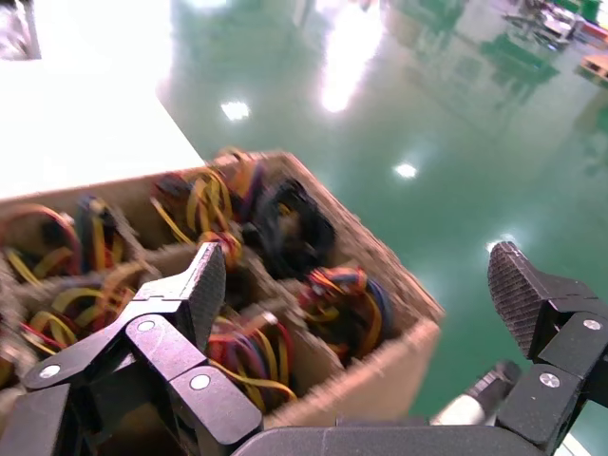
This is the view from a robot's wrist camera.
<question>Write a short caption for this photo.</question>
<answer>Gripper above a box of wire bundles</answer>
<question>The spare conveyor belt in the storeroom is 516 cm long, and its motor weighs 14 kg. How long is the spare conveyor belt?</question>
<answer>516 cm</answer>
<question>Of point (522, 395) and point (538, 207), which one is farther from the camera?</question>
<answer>point (538, 207)</answer>
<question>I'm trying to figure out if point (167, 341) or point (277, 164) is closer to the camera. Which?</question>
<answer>point (167, 341)</answer>
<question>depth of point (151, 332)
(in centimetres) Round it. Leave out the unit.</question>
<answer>10</answer>
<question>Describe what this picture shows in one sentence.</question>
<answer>A black two-fingered gripper is held over a divided cardboard box full of bundled colourful wires, with a shiny green floor beyond it.</answer>
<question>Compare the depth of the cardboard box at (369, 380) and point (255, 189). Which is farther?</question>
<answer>point (255, 189)</answer>
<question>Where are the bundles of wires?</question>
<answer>The bundles of wires are in the compartments of the cardboard box.</answer>
